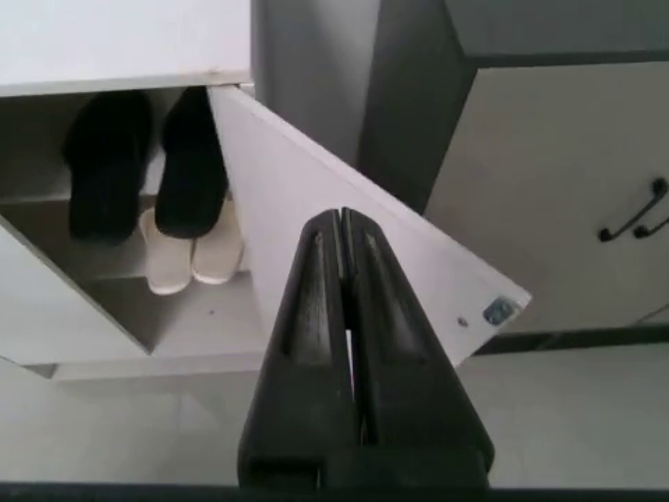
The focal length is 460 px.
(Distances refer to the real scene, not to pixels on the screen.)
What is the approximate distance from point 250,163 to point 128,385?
93.4cm

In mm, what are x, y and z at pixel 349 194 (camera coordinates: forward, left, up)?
(321, -10, 40)

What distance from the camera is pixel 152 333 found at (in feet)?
3.26

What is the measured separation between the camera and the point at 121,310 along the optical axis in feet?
3.27

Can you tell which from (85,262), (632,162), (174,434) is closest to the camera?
(632,162)

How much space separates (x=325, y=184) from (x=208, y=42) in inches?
6.07

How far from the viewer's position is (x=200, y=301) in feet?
3.35

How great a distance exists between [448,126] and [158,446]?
1.02m

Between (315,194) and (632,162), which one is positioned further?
(632,162)

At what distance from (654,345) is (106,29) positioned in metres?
1.42

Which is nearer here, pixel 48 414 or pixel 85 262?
pixel 85 262

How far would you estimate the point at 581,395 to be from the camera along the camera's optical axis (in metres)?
1.17

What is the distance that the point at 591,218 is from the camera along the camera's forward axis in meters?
0.62

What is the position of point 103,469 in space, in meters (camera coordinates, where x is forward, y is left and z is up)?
(1.043, 0.550, -0.520)

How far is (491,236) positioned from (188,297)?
0.68 m

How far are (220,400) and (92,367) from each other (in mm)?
334

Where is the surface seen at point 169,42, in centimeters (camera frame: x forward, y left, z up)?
(35.9, 13.4, 16.9)

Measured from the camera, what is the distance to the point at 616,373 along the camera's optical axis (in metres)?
1.20

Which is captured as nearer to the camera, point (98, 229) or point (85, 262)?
point (98, 229)

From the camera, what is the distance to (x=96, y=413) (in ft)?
3.58

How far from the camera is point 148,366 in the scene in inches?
43.45

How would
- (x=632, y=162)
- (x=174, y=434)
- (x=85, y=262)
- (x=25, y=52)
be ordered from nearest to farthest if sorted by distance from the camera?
(x=25, y=52)
(x=632, y=162)
(x=85, y=262)
(x=174, y=434)

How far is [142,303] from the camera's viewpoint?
1.01 meters
